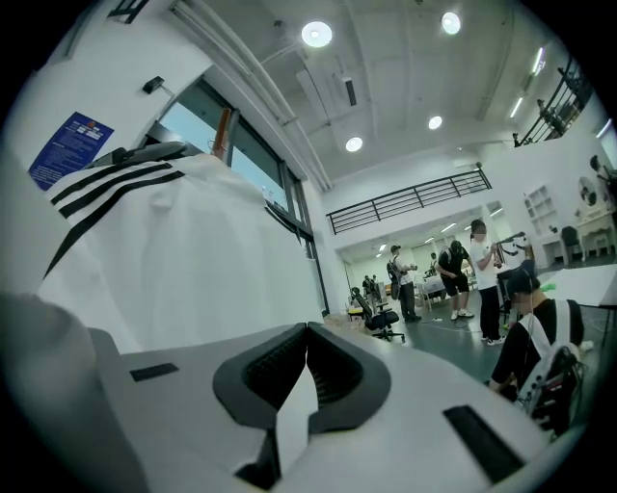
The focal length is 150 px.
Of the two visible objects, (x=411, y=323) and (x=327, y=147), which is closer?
(x=411, y=323)

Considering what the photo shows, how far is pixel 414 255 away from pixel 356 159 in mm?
4876

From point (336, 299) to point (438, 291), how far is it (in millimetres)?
2892

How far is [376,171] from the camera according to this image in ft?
14.609

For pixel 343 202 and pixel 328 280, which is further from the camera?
pixel 343 202

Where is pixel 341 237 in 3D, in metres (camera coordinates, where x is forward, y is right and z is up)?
(4.688, 1.088, 0.417)

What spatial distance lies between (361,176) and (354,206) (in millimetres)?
1175

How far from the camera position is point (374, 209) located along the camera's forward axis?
4389 mm

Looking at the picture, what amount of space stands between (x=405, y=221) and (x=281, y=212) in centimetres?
380.8

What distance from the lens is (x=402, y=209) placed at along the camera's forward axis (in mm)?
4079

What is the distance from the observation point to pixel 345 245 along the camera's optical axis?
4.608 metres

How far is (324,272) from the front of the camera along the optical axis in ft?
11.766

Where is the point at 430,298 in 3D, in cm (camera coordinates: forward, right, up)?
(325.3, 339.1, -133.5)

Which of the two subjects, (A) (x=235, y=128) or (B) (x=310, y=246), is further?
(B) (x=310, y=246)

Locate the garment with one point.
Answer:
[183,251]

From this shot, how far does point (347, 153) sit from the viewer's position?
14.396ft

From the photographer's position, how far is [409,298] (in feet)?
9.652

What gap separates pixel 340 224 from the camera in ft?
15.720
